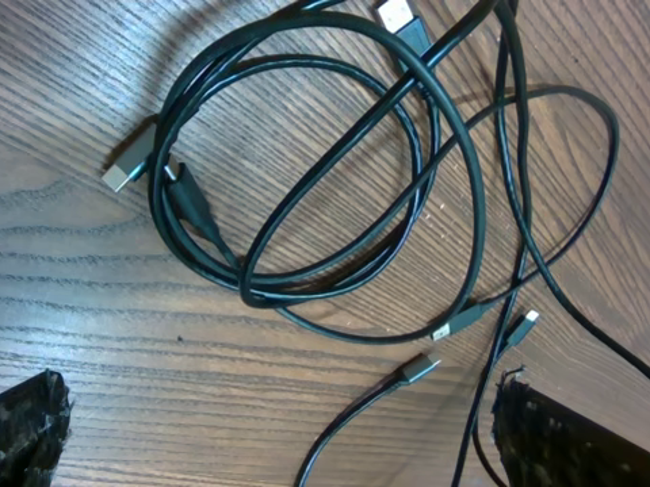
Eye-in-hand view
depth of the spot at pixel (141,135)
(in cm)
Depth: 15.6 cm.

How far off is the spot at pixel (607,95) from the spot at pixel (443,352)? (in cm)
It comes to 19.5 cm.

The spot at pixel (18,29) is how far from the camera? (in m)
Roughly 0.127 m.

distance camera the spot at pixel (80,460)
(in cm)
19.8 cm from the camera.

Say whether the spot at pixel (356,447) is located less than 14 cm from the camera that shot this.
No

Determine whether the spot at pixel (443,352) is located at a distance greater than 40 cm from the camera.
No

